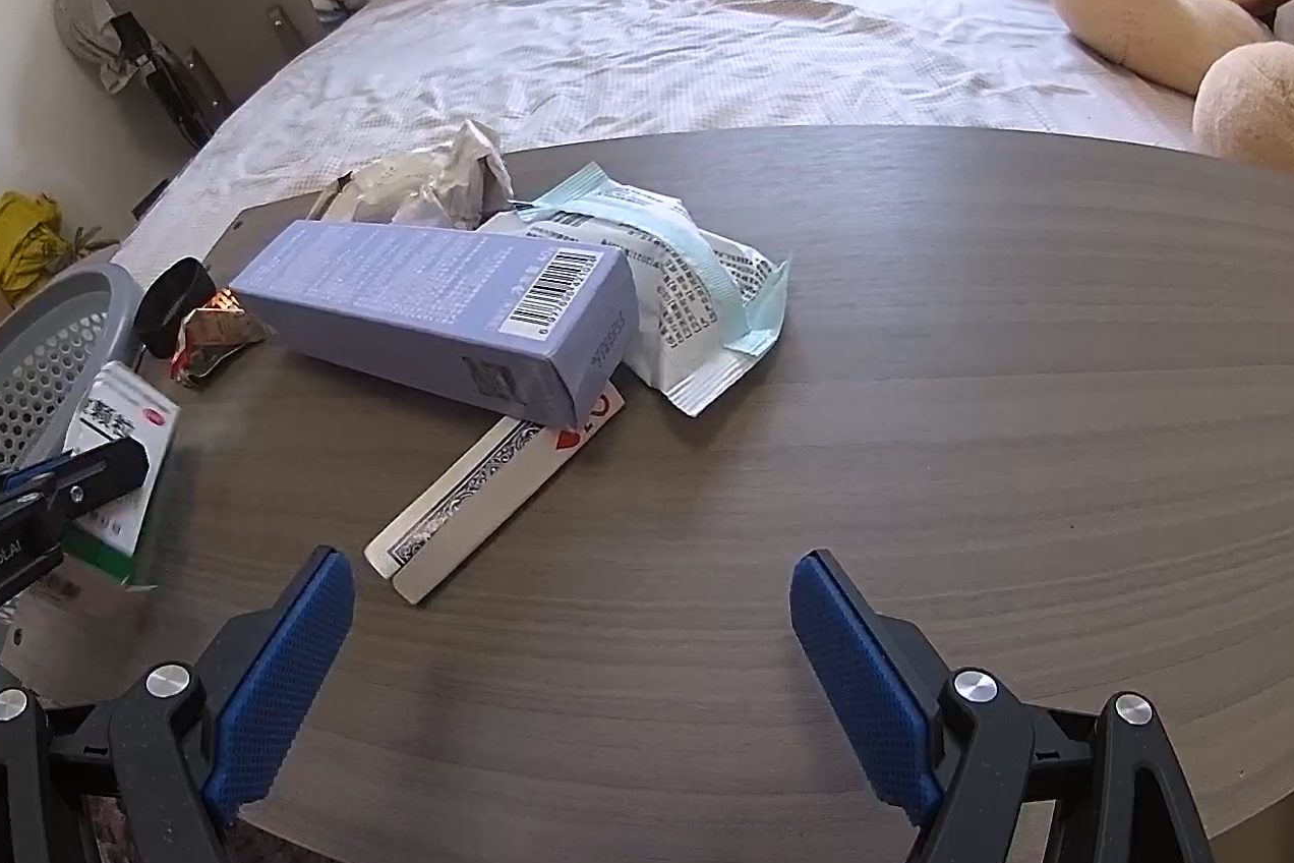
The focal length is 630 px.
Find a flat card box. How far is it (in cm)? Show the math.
Pixel: (472, 511)
Endpoints: (468, 450), (521, 506)
Apparent span = √((521 − 468)² + (506 − 450)²) = 77 px
Actual span ≈ 2.2 cm
Depth = focal length × actual span ÷ apparent span = 630 × 2.2 ÷ 77 = 18.0 cm
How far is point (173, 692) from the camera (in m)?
0.06
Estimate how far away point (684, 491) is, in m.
0.17
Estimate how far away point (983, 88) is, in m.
0.45
